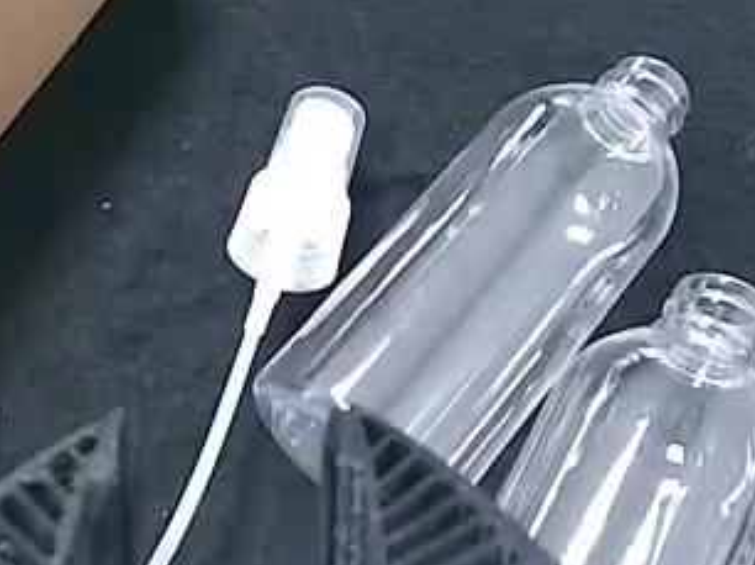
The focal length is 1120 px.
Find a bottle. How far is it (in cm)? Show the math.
Location: (452, 329)
Endpoints: (416, 203), (577, 349)
Span in the image = √((577 − 416)² + (349 − 203)²) = 217 px
True span ≈ 3.9 cm
Depth = focal length × true span / span in the image = 1120 × 3.9 / 217 = 20.1 cm
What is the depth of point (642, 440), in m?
0.184
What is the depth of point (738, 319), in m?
0.196
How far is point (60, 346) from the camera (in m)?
0.224
